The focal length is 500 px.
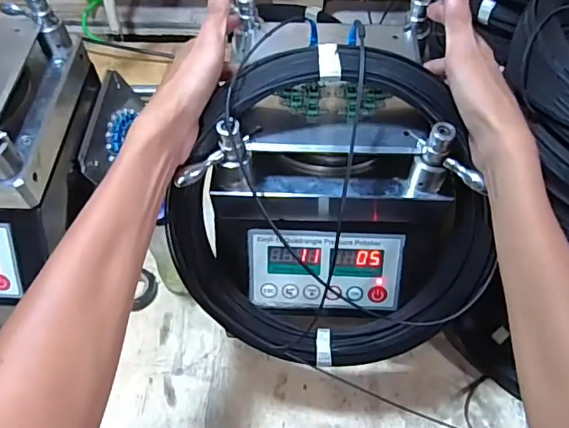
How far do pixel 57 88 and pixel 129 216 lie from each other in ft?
0.890

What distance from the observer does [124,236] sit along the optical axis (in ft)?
1.121

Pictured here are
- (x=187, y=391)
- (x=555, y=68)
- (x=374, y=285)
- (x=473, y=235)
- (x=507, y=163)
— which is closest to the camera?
(x=507, y=163)

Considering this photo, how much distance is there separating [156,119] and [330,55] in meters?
0.147

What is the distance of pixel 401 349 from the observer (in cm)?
47.8

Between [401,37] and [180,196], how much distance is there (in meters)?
0.277

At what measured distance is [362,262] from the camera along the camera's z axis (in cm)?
50.3

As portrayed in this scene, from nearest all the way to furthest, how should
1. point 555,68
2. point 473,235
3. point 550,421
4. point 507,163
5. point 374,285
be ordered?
point 550,421 → point 507,163 → point 555,68 → point 473,235 → point 374,285

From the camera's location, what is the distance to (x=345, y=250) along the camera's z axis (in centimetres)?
49.7

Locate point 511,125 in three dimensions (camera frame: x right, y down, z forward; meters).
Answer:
(0.163, -0.063, 0.362)

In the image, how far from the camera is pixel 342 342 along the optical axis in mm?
492

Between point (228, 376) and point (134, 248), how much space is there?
30.4 cm

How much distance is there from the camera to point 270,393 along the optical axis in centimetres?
58.7

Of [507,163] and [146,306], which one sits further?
[146,306]

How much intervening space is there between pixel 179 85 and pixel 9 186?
20.6 centimetres

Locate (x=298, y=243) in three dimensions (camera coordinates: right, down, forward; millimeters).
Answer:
(14, 29, 496)

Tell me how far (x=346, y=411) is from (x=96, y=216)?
0.382 metres

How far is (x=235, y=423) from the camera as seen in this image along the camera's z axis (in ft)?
1.873

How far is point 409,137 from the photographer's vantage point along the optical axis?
1.429 ft

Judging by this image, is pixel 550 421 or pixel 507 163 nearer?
pixel 550 421

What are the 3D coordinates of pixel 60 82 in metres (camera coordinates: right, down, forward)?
(-0.242, -0.141, 0.543)

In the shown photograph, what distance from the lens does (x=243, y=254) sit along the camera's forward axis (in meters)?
0.505
